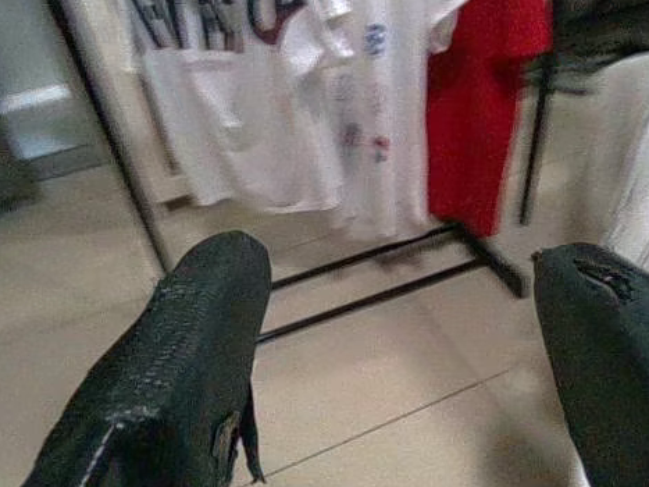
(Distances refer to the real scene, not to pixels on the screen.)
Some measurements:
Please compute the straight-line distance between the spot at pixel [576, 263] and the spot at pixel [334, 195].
roughly 0.838 m

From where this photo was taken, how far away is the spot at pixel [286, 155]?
Close to 0.896 m.

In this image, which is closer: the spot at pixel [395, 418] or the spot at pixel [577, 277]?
The spot at pixel [577, 277], I think.

